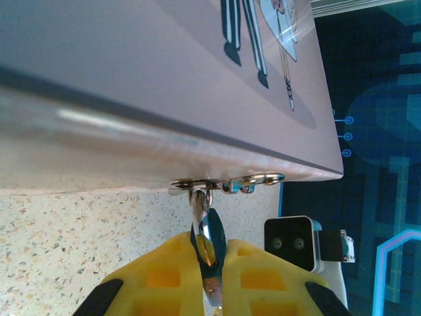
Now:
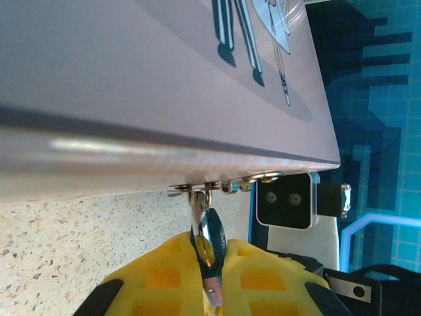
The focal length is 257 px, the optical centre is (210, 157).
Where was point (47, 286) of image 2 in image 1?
[89, 281]
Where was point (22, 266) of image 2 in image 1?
[69, 260]
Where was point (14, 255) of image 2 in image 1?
[63, 249]
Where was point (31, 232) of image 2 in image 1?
[77, 228]
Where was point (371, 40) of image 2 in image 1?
[409, 47]
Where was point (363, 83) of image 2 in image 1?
[400, 91]
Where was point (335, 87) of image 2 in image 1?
[368, 96]
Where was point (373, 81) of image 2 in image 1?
[412, 90]
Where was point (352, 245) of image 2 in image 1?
[389, 264]
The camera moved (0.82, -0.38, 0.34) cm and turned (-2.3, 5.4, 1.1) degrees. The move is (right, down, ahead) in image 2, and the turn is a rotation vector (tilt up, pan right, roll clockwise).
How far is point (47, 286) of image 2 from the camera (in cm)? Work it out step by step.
Same point in image 1: (89, 281)
Lens distortion: small
With the camera's turn undone = (89, 281) rotated by (2.3, -5.4, -1.1) degrees = (63, 277)
Disparity in x = 63 - 47 = 16 px
Pixels from centre = 63 - 210 = -147 px
Depth = (focal length * move right - pixels from centre * move ahead) / disparity = (257 * 0.82 - (-147) * 0.34) / 16 = (210.74 - (-49.98)) / 16 = 260.72 / 16 = 16.3 cm
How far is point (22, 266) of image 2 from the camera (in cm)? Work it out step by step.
Same point in image 1: (69, 260)
Lens distortion: small
With the camera's turn undone = (69, 260) rotated by (2.3, -5.4, -1.1) degrees = (40, 257)
Disparity in x = 40 - 22 = 18 px
Pixels from centre = 40 - 210 = -170 px
Depth = (focal length * move right - pixels from centre * move ahead) / disparity = (257 * 0.82 - (-170) * 0.34) / 18 = (210.74 - (-57.8)) / 18 = 268.54 / 18 = 14.9 cm
